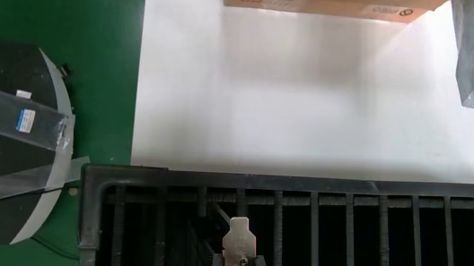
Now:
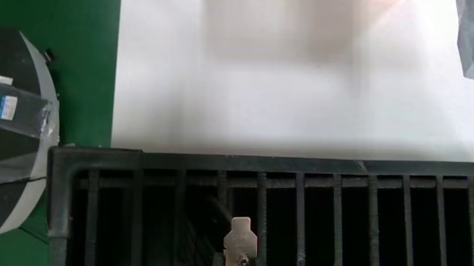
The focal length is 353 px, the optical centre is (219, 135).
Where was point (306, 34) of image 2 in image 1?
[318, 57]
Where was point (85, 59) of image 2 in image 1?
[100, 74]
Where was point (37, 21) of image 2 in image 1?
[54, 36]
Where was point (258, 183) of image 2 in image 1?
[274, 200]
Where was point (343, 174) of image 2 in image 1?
[355, 193]
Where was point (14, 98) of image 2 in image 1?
[32, 112]
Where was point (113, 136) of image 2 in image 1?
[133, 152]
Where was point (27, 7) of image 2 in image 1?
[45, 24]
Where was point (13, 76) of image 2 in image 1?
[31, 90]
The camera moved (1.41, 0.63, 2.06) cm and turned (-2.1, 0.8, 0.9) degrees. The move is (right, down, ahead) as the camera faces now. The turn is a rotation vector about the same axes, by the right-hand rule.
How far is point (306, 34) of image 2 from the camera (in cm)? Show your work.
Same point in image 1: (318, 57)
Lens distortion: small
Corrected for the turn = (318, 57) rotated by (2.1, -0.8, -0.9) degrees = (312, 42)
Disparity in y = 42 − 34 = 8 px, too small to triangulate
Estimated depth ≈ 48.5 cm
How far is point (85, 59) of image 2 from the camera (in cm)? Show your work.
Same point in image 1: (100, 74)
Lens distortion: small
Corrected for the turn = (100, 74) rotated by (2.1, -0.8, -0.9) degrees = (93, 62)
Disparity in x = 93 − 85 = 8 px, too small to triangulate
Estimated depth ≈ 101.1 cm
